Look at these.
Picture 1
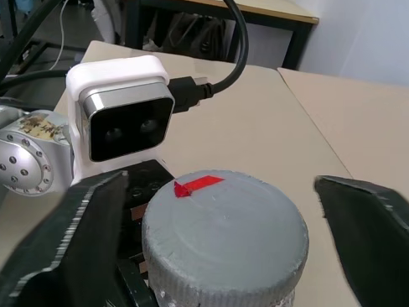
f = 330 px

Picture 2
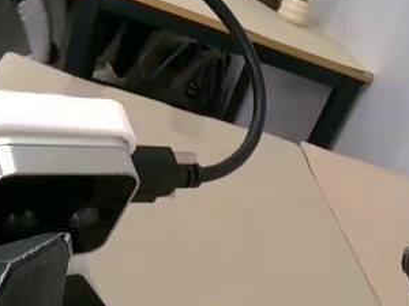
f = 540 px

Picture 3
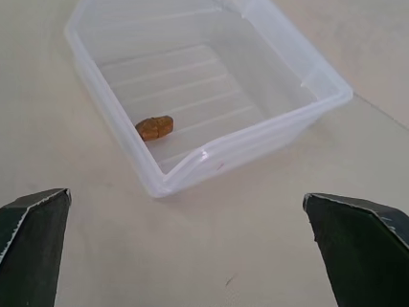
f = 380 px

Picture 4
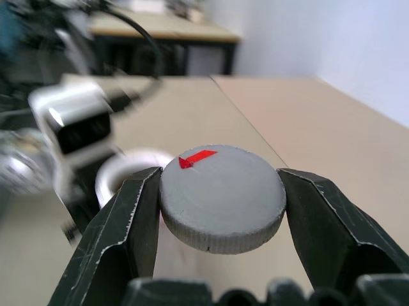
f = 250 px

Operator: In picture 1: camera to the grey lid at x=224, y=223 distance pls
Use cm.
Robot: 9.7 cm.
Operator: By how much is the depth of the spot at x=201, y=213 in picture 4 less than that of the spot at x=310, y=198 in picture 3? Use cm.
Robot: 2.1 cm.
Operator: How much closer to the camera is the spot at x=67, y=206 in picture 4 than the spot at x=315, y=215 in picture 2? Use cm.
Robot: 40.5 cm.
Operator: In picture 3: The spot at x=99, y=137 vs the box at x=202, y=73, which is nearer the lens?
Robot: The spot at x=99, y=137.
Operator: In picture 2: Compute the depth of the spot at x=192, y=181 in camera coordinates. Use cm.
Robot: 19.4 cm.
